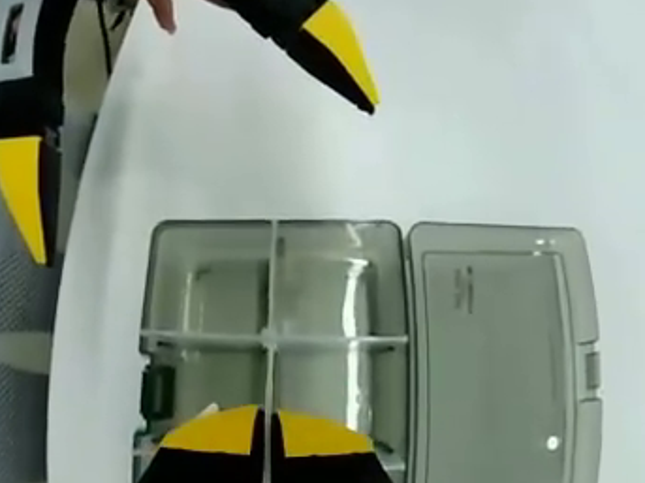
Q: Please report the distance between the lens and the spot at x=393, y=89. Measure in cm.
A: 26.6 centimetres
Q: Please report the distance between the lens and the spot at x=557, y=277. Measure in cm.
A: 19.5 centimetres
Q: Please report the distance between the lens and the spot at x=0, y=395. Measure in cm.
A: 19.3 centimetres
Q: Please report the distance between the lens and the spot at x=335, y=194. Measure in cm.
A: 23.5 centimetres
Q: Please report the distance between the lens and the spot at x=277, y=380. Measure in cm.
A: 19.5 centimetres
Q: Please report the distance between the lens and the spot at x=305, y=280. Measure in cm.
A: 21.5 centimetres
